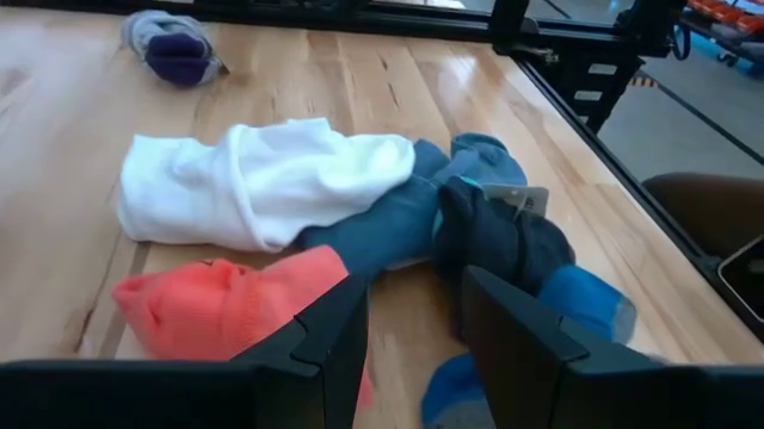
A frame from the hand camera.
[request] In an unaltered print of this photo, which half, left or right, should you tell a friend to check for the white card tag at <527, 197>?
[reply] Right.
[request] If arms enter from the left and right edges of the photo and the nearer arm always does the grasp, should the right arm take the white card tag at <527, 197>?
[reply] Yes.
